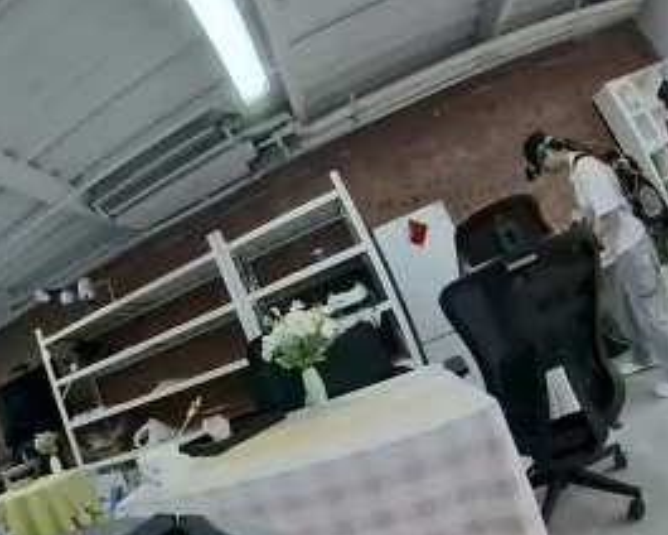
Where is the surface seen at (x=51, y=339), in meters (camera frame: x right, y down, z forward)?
(-2.417, 0.585, 2.648)

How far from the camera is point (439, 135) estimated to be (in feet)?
11.355

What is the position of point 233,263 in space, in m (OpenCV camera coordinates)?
(-0.707, -0.038, 2.694)

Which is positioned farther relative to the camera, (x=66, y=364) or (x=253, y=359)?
(x=66, y=364)

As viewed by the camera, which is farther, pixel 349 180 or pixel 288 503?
pixel 349 180

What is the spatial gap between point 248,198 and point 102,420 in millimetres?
2463

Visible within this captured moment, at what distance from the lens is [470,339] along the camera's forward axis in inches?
49.80

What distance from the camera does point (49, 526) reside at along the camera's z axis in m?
1.289

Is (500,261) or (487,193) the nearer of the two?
(500,261)

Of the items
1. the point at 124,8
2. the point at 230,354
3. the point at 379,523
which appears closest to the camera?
the point at 379,523

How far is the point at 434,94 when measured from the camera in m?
3.508

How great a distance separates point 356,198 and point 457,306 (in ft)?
7.494

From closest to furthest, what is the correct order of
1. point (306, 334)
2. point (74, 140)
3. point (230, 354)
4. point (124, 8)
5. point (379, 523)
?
point (379, 523) < point (306, 334) < point (124, 8) < point (74, 140) < point (230, 354)

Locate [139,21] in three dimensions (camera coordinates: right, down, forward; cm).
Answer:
(-91.8, -138.5, 174.9)

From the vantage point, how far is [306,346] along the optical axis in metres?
1.157

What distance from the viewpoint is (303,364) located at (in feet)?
3.788

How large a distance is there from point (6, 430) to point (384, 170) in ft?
15.136

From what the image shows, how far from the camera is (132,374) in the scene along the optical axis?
317.9 centimetres

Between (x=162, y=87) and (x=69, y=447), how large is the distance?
3298mm

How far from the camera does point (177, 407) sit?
10.134 ft

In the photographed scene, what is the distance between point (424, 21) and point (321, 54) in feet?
3.081

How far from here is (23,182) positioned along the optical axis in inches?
78.89

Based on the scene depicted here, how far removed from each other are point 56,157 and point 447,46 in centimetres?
347.9
